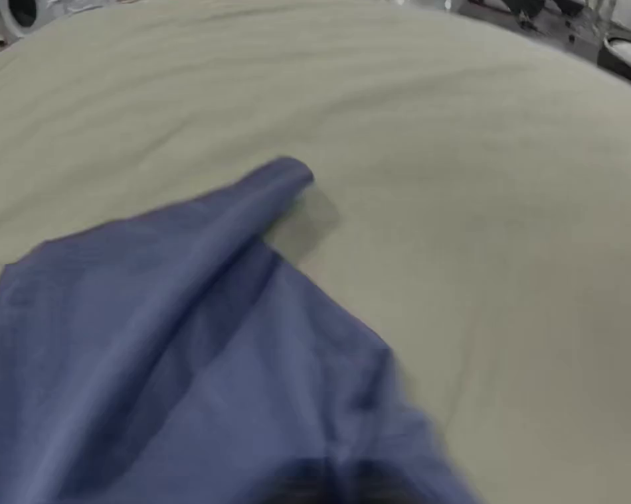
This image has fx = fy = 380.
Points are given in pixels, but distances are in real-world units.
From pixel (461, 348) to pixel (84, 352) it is 14.0 centimetres.
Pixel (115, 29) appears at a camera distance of 48.6 centimetres.
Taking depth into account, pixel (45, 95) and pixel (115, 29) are 24.0 centimetres apart.
